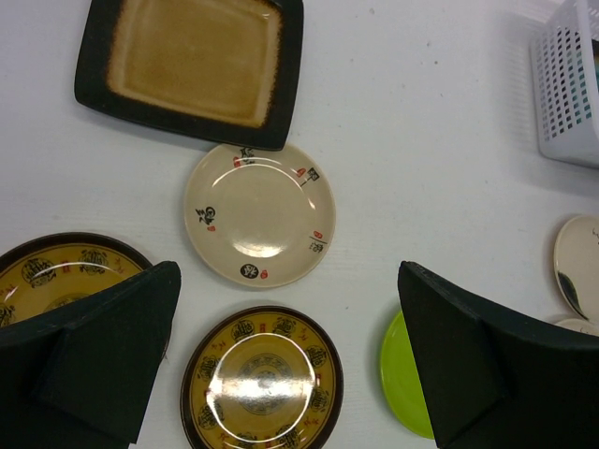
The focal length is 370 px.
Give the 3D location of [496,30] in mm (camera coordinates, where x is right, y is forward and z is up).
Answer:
(288, 535, 295)

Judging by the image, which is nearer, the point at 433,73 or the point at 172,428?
the point at 172,428

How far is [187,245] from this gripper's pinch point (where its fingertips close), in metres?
0.215

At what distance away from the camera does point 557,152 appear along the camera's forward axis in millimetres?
488

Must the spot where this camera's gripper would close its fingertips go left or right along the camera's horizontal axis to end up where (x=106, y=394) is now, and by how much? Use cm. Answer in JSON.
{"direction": "left", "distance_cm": 4.6}

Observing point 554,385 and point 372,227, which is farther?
point 372,227

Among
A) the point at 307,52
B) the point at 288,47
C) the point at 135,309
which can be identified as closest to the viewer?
the point at 135,309

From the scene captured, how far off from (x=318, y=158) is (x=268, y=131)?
67 mm

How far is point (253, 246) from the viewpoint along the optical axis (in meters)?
0.357

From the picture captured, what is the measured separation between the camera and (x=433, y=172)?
44.9cm

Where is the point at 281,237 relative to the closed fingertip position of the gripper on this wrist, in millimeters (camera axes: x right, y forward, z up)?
(-15, 218, 9)

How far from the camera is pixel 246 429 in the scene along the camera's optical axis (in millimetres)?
324

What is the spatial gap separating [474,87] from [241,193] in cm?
36.4

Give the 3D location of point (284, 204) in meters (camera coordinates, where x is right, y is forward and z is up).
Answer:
(-0.017, 0.374, 0.026)

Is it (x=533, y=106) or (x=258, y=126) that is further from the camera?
(x=533, y=106)

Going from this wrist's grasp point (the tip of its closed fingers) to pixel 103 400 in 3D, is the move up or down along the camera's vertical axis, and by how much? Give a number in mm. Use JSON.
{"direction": "down", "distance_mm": 28}

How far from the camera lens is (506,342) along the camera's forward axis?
0.234 ft

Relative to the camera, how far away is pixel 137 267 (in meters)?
0.314

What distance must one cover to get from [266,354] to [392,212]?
8.19 inches

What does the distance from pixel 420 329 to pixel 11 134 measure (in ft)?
1.187

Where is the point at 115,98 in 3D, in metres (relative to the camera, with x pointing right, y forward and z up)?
(-0.166, 0.323, 0.117)

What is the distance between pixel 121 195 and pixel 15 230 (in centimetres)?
8.5

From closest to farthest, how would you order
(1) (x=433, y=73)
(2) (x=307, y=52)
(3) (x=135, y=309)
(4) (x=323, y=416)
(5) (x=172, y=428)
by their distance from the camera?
1. (3) (x=135, y=309)
2. (5) (x=172, y=428)
3. (4) (x=323, y=416)
4. (2) (x=307, y=52)
5. (1) (x=433, y=73)

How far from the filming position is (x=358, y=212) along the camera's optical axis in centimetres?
40.5

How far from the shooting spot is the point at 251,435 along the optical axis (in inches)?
12.79

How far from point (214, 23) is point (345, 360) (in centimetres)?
37.4

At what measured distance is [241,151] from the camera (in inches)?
14.34
